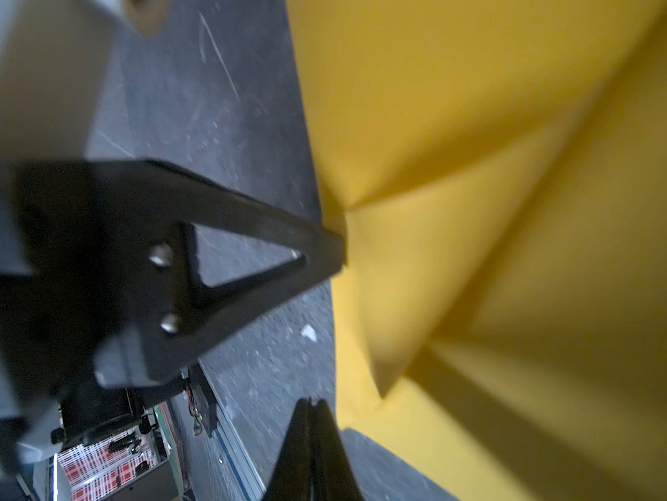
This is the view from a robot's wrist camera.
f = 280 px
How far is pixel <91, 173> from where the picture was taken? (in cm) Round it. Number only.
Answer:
7
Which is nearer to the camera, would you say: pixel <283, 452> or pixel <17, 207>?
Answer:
pixel <17, 207>
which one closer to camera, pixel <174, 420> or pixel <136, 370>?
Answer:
pixel <136, 370>
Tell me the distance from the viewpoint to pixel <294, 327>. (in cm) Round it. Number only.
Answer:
16
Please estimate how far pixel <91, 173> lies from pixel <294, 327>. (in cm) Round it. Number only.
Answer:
11
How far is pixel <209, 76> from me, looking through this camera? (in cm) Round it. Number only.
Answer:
18
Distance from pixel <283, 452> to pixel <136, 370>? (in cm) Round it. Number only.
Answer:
5
